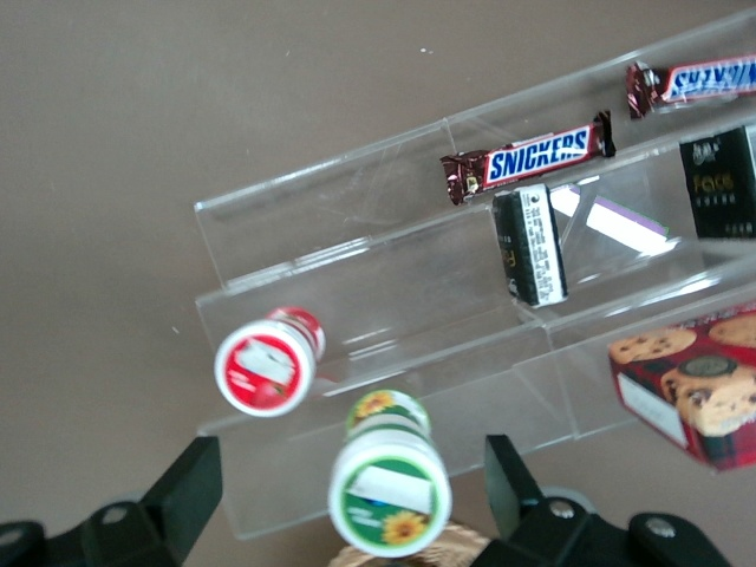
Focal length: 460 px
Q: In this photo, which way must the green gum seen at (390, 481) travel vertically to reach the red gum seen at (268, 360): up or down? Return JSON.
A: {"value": "up"}
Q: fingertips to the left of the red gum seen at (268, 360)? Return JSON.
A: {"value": false}
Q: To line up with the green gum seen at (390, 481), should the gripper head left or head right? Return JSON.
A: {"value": "right"}
